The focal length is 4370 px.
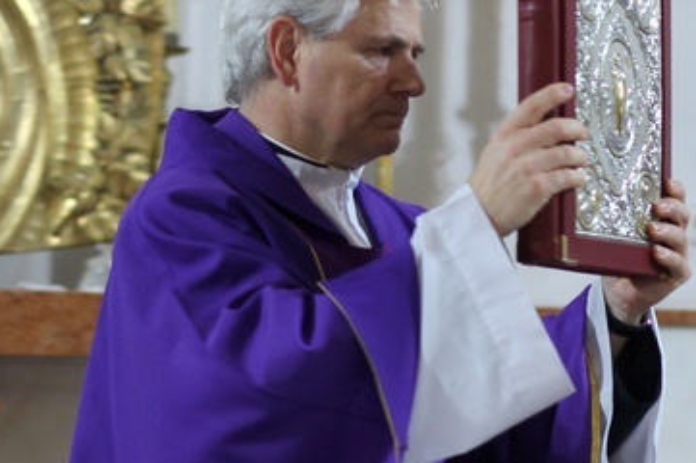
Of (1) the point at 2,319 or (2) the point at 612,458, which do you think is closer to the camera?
(2) the point at 612,458

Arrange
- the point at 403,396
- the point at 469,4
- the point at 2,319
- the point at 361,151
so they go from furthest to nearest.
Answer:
the point at 469,4, the point at 2,319, the point at 361,151, the point at 403,396

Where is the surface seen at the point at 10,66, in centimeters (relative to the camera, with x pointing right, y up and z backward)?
(-88, 43, -1143)

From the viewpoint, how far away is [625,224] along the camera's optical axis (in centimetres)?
550

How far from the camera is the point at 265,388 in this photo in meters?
5.25

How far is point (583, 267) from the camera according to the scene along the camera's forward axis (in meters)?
5.25

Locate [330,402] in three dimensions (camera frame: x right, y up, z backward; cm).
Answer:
(-2, -20, -523)

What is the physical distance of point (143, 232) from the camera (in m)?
5.68

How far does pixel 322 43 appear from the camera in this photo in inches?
236

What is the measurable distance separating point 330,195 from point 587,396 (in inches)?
20.7

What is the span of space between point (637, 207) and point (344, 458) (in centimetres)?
58

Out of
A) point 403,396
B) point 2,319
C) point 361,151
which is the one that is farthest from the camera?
point 2,319

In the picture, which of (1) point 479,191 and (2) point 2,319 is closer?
(1) point 479,191

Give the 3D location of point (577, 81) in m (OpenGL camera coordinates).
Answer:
(0.28, 0.18, -5.31)

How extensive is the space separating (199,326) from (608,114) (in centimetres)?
58

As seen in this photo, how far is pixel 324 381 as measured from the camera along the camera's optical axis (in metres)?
5.21

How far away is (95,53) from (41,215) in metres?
0.46

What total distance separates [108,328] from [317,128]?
497 millimetres

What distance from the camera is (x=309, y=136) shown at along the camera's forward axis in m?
6.10

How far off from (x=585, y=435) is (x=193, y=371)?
2.56 feet

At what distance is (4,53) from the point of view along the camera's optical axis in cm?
1141

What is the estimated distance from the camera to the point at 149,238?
18.5ft

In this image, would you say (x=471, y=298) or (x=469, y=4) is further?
(x=469, y=4)
